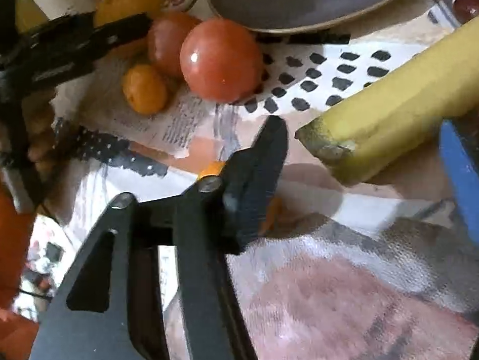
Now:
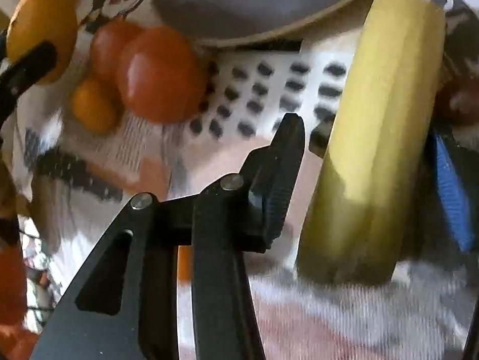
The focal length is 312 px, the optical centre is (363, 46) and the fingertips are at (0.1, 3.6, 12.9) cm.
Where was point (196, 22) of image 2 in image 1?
[253, 18]
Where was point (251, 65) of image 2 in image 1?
[304, 55]
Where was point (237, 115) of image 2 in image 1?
[291, 94]
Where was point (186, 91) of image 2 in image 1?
[244, 74]
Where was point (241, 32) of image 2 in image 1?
[296, 25]
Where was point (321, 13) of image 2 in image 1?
[368, 10]
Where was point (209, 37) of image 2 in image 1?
[265, 28]
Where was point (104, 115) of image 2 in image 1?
[155, 98]
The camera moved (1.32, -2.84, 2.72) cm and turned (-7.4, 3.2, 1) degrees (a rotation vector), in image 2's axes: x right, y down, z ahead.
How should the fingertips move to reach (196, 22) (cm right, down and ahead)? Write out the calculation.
Same point in image 1: (253, 18)
Lens distortion: large, but it has little effect on this depth
Without the rotation = (253, 18) rotated by (7.4, -3.2, -1) degrees = (230, -22)
Parallax in y = -22 - 22 = -44 px
Pixels from centre = -22 - 46 = -68 px
Depth = (focal length · move down - pixels from centre · move ahead) / parallax = (312 · (-2.84) - (-68) · 2.72) / (-44) = (-886.08 - (-184.96)) / (-44) = -701.12 / (-44) = 15.9 cm
Right of the camera ≈ -9.5 cm
Down from the camera ≈ -1.3 cm
From the fingertips = (right, down, depth) - fingertips = (-9.5, -1.3, 15.9) - (0.1, 3.6, 12.9) = (-9.6, -4.9, 3.0) cm
Between the fingers? no
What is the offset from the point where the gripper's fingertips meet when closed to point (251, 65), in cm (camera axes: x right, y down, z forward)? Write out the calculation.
Same point in image 1: (304, 55)
Lens distortion: small
Without the rotation = (304, 55) rotated by (7.4, -3.2, -1) degrees = (285, 16)
Parallax in y = 16 - 65 = -49 px
Pixels from centre = 16 - 46 = -30 px
Depth = (focal length · move down - pixels from centre · move ahead) / parallax = (312 · (-2.84) - (-30) · 2.72) / (-49) = (-886.08 - (-81.6)) / (-49) = -804.48 / (-49) = 16.4 cm
Right of the camera ≈ -6.2 cm
Down from the camera ≈ 1.1 cm
From the fingertips = (right, down, depth) - fingertips = (-6.2, 1.1, 16.4) - (0.1, 3.6, 12.9) = (-6.3, -2.5, 3.5) cm
Between the fingers? no
